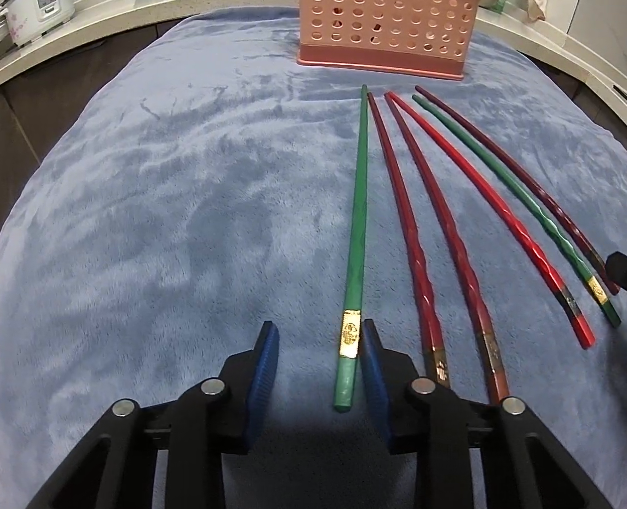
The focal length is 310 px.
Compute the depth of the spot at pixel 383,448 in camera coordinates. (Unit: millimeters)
96 mm, roughly.
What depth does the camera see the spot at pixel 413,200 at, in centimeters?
Maybe 16.2 cm.
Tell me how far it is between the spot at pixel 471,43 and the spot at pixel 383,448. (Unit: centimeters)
My estimate is 56.5 cm.
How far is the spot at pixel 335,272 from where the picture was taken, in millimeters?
It's 135 mm away.
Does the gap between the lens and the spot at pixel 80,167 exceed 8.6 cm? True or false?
True.
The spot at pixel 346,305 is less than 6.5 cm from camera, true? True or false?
False.
